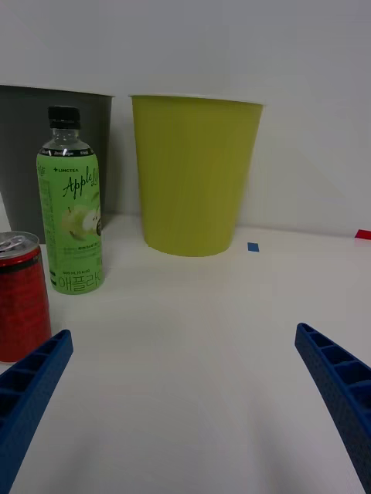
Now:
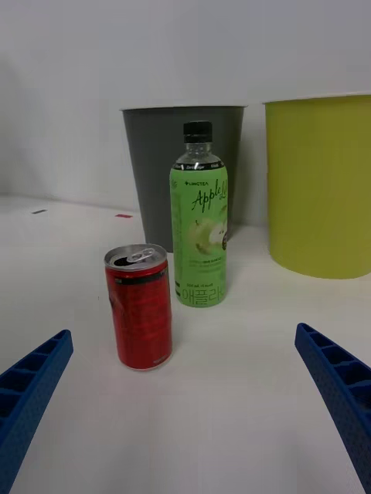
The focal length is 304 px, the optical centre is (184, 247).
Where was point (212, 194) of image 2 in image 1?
[84, 180]
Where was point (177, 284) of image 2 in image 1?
[52, 273]
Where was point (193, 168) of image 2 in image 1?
[62, 154]
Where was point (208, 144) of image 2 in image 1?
[76, 131]
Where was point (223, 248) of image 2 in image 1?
[98, 234]
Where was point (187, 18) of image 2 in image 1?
out of view
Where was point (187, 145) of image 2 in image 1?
[53, 130]
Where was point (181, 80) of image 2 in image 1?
[42, 59]
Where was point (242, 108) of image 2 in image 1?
[110, 98]
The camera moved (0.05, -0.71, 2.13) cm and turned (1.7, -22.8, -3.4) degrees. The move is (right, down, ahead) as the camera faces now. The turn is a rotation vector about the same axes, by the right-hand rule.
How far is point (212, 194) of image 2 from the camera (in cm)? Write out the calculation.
Match in image 1: (84, 180)
Lens distortion: small
Corrected for the turn = (84, 180) rotated by (-1.7, 22.8, 3.4) degrees = (212, 190)
Disparity in y = 190 − 194 = -4 px, too small to triangulate
Estimated depth ≈ 31.0 cm
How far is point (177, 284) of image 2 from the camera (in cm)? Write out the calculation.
Match in image 1: (52, 273)
Lens distortion: small
Corrected for the turn = (52, 273) rotated by (-1.7, 22.8, 3.4) degrees = (179, 276)
Disparity in y = 276 − 284 = -8 px, too small to triangulate
Estimated depth ≈ 36.9 cm
